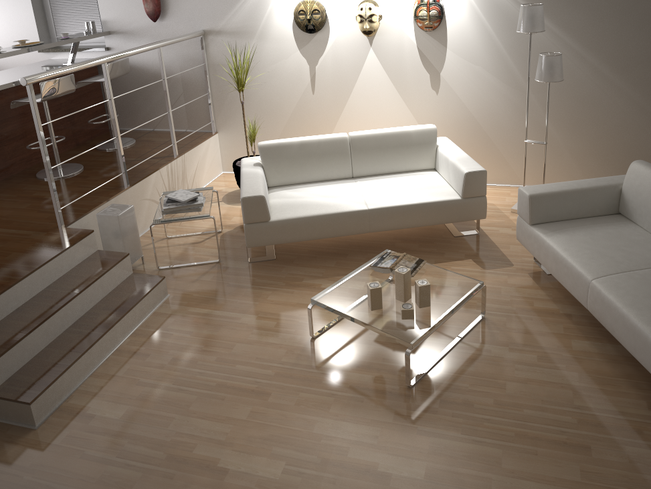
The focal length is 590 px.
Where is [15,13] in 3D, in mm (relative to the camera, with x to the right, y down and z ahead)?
(-3374, -2488, 6087)

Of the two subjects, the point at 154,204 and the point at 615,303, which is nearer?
the point at 615,303

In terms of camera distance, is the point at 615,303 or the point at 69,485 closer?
the point at 69,485

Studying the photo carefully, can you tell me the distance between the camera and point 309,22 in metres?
5.14

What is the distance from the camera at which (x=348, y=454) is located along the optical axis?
2767mm

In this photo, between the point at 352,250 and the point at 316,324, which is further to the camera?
the point at 352,250

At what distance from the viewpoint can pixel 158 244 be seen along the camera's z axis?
4765 mm

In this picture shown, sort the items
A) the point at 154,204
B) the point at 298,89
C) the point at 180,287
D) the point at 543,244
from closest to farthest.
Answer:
the point at 543,244
the point at 180,287
the point at 154,204
the point at 298,89

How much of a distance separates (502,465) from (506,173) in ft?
10.5

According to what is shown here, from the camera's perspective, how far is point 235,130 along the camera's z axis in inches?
234

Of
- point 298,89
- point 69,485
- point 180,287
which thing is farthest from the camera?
point 298,89

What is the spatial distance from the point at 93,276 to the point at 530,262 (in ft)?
9.51

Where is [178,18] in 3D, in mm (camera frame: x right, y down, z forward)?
(-1456, -2224, 5553)

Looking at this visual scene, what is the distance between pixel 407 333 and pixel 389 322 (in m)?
0.13

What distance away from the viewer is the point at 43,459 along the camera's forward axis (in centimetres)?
287

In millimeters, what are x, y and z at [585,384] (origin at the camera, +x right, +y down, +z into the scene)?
(1292, 685, 3042)

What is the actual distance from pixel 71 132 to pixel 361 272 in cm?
371

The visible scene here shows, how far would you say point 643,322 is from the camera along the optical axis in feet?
9.23

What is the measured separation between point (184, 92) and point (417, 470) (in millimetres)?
4499

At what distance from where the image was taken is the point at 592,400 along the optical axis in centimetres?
294

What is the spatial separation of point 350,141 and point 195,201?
130 centimetres

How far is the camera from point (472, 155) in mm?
5323

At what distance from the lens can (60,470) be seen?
110 inches
